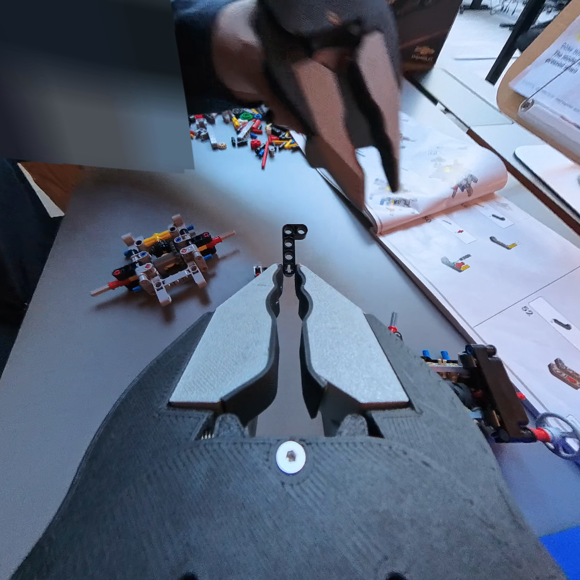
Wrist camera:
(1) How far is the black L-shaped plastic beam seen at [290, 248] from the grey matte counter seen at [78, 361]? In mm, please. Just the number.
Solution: 189
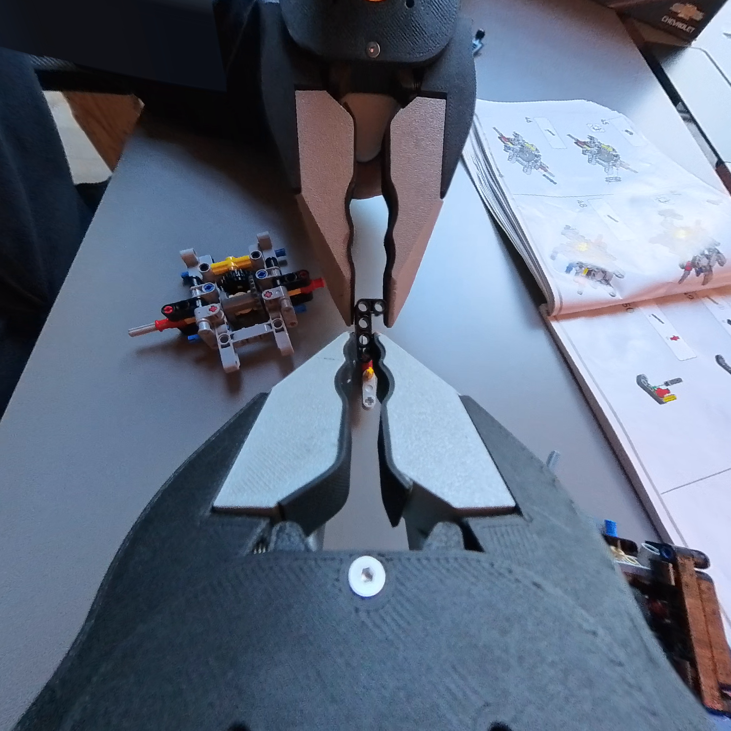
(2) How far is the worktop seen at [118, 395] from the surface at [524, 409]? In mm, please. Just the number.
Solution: 250
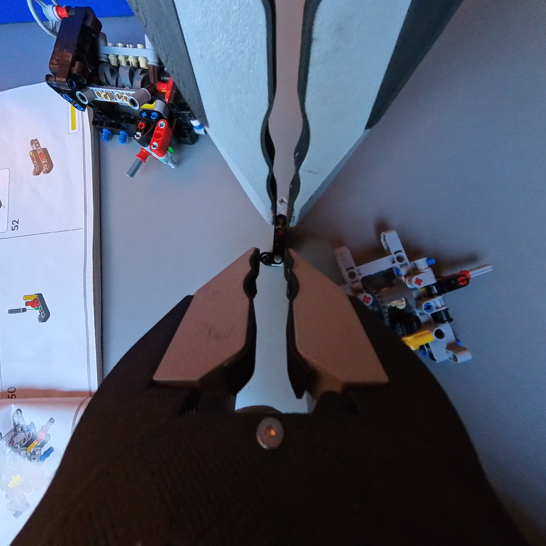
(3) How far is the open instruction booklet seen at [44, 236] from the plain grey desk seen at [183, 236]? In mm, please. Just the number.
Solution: 114
